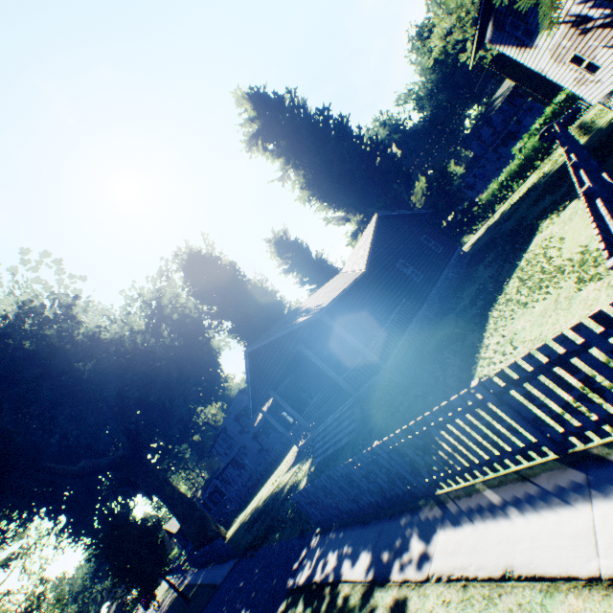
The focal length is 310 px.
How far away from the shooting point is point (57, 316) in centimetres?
2341

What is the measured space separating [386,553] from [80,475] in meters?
28.2

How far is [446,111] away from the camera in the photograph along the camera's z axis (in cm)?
7450

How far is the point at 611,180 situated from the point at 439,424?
881cm

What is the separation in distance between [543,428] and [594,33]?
18.6 m

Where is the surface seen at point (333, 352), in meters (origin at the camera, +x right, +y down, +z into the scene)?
(1.86, 3.16, 20.83)

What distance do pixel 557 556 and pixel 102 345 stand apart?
87.8 feet

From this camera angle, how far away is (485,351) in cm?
807

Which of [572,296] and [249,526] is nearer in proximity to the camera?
[572,296]

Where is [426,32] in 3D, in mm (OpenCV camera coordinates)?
(31350, -71569, 79938)

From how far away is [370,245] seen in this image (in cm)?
1681

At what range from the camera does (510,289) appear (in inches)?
380

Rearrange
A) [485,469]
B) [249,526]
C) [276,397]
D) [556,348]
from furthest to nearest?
[249,526] > [276,397] > [556,348] > [485,469]

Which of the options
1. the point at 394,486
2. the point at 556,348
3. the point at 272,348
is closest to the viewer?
the point at 556,348

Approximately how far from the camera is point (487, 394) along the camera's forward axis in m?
3.94

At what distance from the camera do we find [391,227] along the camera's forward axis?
67.8ft

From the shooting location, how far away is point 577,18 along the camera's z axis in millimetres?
12930

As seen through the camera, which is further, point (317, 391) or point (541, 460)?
point (317, 391)

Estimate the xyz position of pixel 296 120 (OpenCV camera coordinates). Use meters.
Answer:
(-0.90, -16.69, 27.45)

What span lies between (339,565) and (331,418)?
30.7 feet

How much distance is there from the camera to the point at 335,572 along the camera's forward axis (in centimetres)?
625

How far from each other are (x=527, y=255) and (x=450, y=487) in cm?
908
